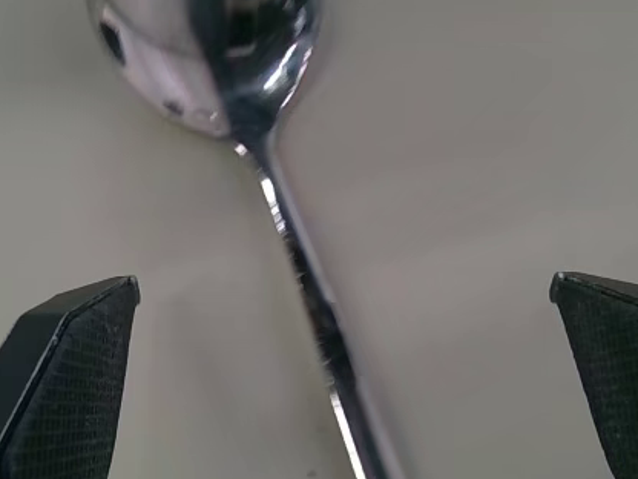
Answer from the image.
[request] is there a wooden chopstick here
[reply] Nope
[request] Range to the spot at pixel <344, 332> (cm)? Answer in a sentence.
[reply] The estimated depth of the spot at pixel <344, 332> from the camera is 12.0 cm.
